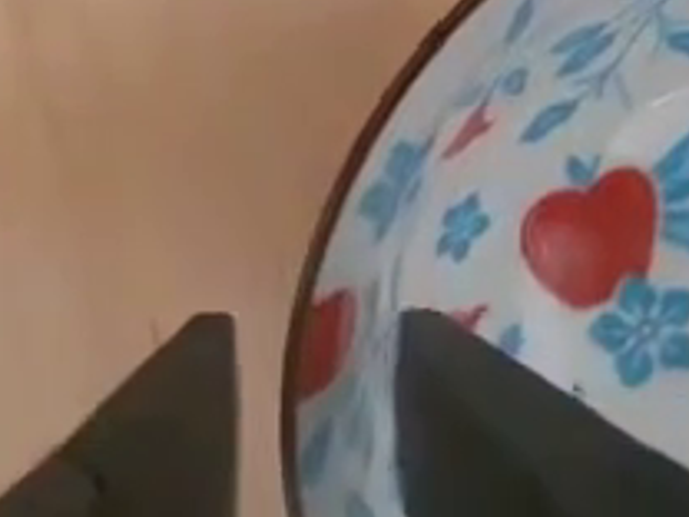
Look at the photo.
Camera-to-spot at (465, 468) range, in m? Answer in a sentence. From where the picture was taken, the spot at (465, 468) is about 0.087 m away.
What's the depth of the spot at (260, 190) in this frame, in m? Answer in a sentence. Seen from the camera, the spot at (260, 190) lies at a depth of 0.148 m.
Determine whether the spot at (475, 170) is positioned farther from the camera than the spot at (44, 243). No
Depth to the spot at (296, 104), please. (Unit: m) Answer in a sentence. By my estimate, the spot at (296, 104) is 0.145 m from the camera.
From the spot at (44, 243), how far is the spot at (260, 190), in m? Answer in a sentence. The real-world distance between the spot at (44, 243) and the spot at (260, 190) is approximately 0.031 m.
At what distance from the camera does the spot at (631, 260) appear, in m? Answer in a sentence. Along the camera's viewing axis, the spot at (631, 260) is 0.136 m out.
is the spot at (233, 256) closer than 0.1 m to the camera No
